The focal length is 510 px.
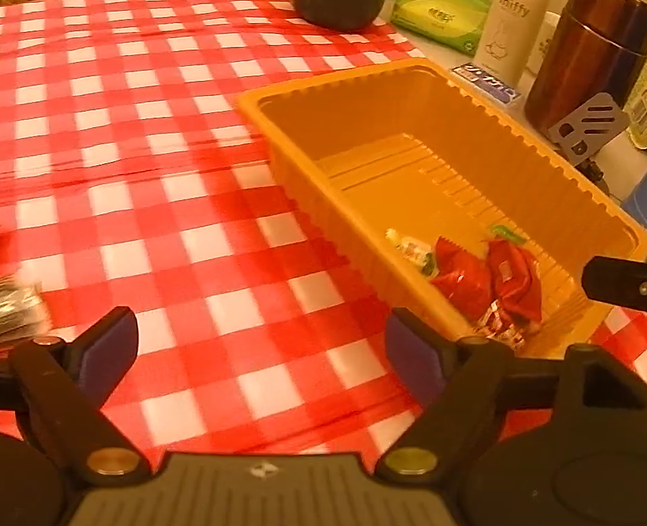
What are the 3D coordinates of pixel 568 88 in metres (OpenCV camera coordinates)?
(0.274, -0.179, 0.487)

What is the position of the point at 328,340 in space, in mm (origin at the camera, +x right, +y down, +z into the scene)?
(4, 46, 302)

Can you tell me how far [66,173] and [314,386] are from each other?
235 mm

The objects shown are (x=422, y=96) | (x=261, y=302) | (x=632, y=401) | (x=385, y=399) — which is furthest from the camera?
(x=422, y=96)

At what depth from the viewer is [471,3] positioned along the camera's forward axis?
1.968 ft

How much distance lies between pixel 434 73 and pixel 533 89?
7.24 inches

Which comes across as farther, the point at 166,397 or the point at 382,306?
the point at 382,306

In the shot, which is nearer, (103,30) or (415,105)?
(415,105)

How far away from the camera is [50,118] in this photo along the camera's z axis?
376 millimetres

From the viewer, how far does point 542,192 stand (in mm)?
386

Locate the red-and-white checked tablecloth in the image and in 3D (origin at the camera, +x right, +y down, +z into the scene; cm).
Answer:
(59,88), at (-24.3, -15.7, 40.3)

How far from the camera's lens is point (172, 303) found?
11.54 inches

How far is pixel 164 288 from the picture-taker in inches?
11.77

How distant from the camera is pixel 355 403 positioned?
27.8cm

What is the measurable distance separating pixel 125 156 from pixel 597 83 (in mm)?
472

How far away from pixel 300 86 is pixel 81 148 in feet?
0.589

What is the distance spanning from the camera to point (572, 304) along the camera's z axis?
1.092ft

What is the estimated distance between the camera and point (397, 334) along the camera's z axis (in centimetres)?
13.5
